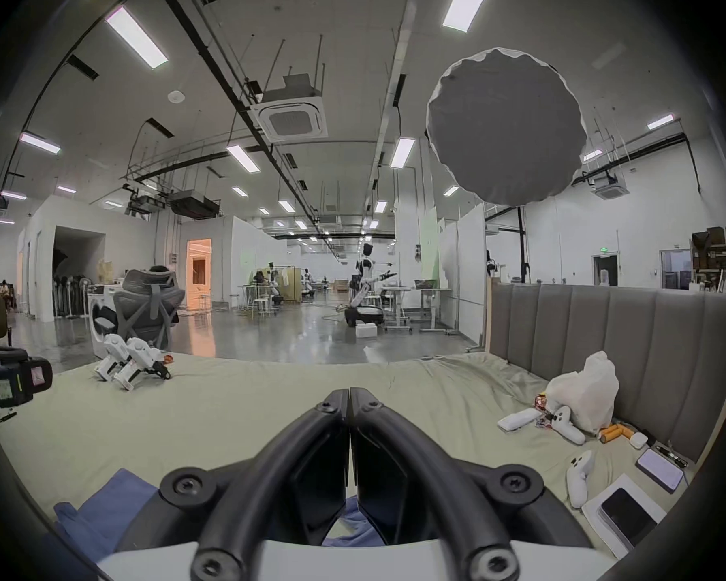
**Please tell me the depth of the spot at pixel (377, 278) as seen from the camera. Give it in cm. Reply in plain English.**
The distance between the lens and the spot at pixel (377, 278) is 413.8 centimetres.

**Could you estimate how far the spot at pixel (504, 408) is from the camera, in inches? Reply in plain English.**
The camera sees the spot at pixel (504, 408) at a depth of 20.7 inches.

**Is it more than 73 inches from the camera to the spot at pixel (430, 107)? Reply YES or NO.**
NO.

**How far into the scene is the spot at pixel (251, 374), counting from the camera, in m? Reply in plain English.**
Relative to the camera, the spot at pixel (251, 374) sits at a depth of 0.813 metres.

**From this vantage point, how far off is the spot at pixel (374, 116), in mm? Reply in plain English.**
Relative to the camera, the spot at pixel (374, 116) sits at a depth of 4438 millimetres.

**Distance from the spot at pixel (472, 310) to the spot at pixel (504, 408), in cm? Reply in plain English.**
As the crow flies, the spot at pixel (504, 408) to the spot at pixel (472, 310) is 250.8 centimetres.

